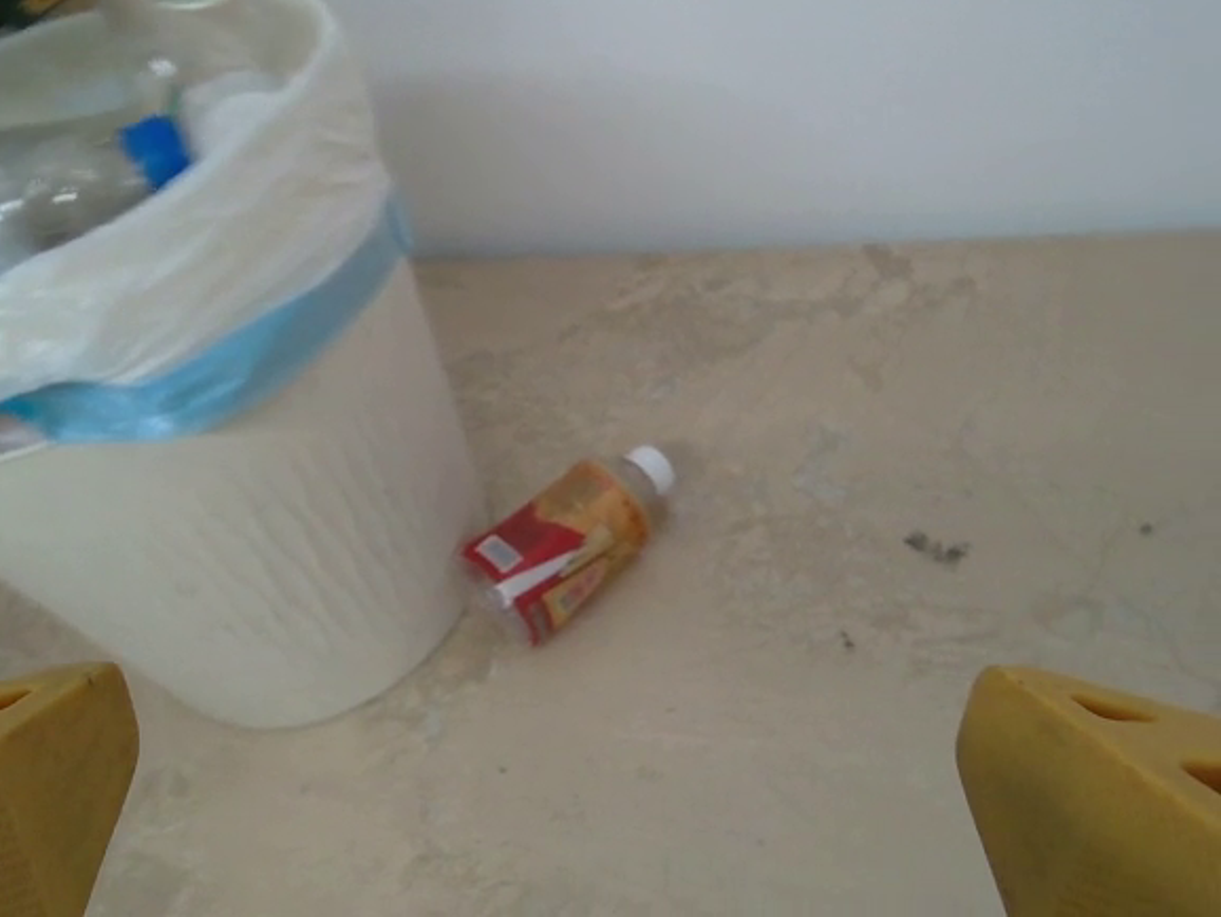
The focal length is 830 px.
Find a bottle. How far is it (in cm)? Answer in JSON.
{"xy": [541, 563], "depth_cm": 41.9}
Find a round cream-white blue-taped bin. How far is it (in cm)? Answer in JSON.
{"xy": [256, 556], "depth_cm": 33.8}
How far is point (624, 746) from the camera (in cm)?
40.2
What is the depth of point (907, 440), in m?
0.490
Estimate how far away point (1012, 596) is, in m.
0.411
